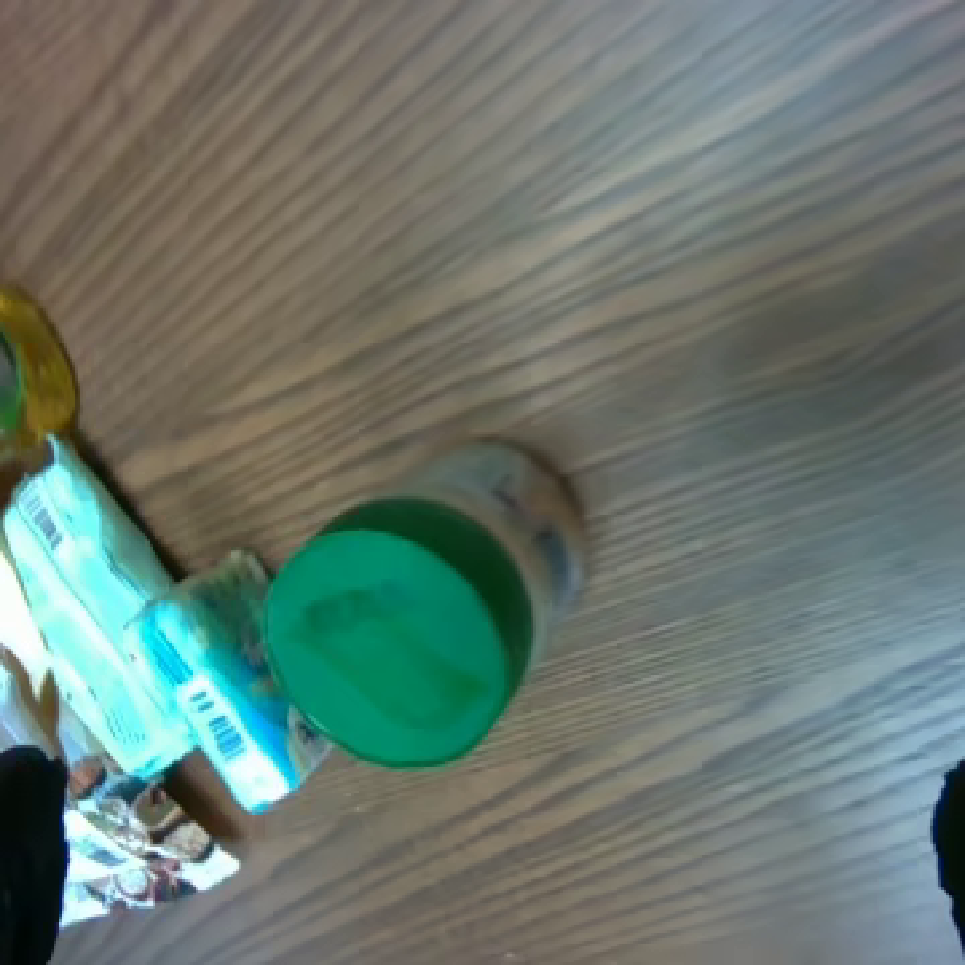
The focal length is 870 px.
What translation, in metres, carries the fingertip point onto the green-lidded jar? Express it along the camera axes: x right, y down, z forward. (-0.022, -0.009, 0.110)
